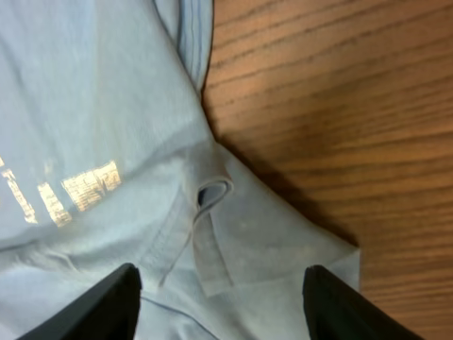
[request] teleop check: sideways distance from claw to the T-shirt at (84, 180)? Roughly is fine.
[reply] left by 0.09 m
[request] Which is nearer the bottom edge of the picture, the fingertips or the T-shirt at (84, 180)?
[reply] the fingertips
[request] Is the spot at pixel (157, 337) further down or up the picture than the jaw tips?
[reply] down
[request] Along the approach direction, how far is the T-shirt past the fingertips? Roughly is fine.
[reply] 0.10 m
